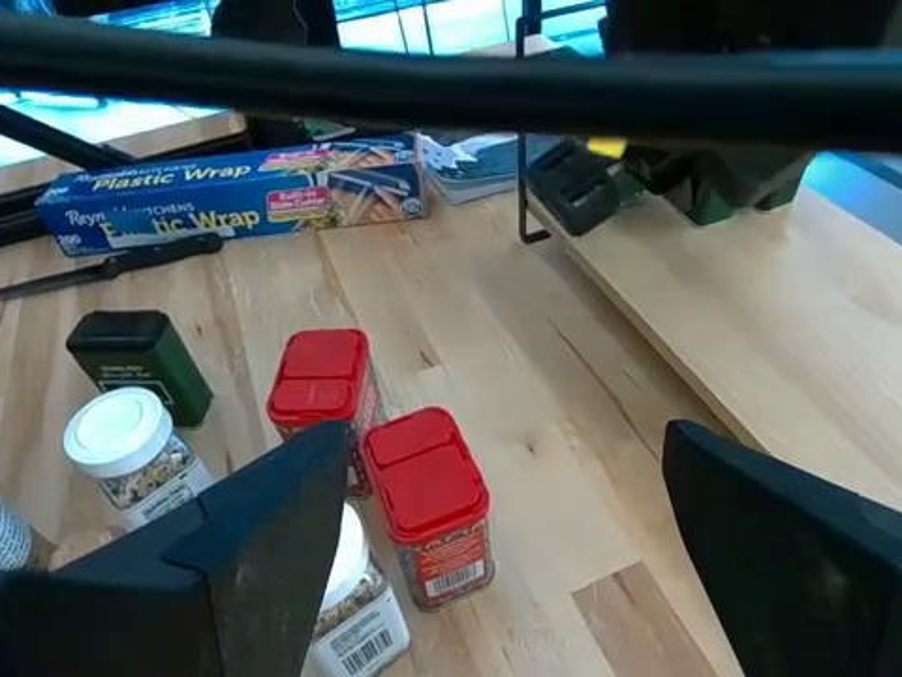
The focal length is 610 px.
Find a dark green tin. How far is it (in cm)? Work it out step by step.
Location: (141, 363)
Opposite edges: (77, 325), (211, 389)
Size in the image = √((211 - 77)² + (389 - 325)²) = 148 px
Actual size ≈ 9.1 cm
Depth = focal length × actual size / size in the image = 610 × 9.1 / 148 = 37.5 cm
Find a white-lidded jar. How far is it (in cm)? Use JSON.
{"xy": [126, 446], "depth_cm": 27.2}
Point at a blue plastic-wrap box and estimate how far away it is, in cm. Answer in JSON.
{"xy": [235, 194], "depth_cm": 53.7}
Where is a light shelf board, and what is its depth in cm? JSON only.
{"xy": [835, 358], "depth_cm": 35.4}
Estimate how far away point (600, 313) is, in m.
0.458
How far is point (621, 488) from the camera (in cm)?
35.5
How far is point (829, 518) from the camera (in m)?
0.068
